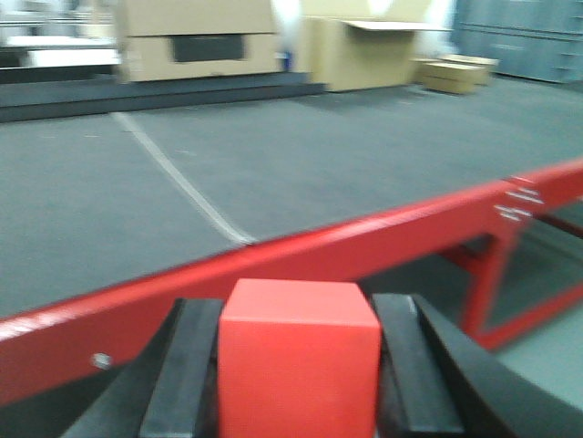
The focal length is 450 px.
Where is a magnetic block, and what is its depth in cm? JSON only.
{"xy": [300, 357], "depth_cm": 9.5}
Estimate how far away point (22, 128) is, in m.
1.132
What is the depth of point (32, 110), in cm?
118.8
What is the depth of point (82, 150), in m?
1.010
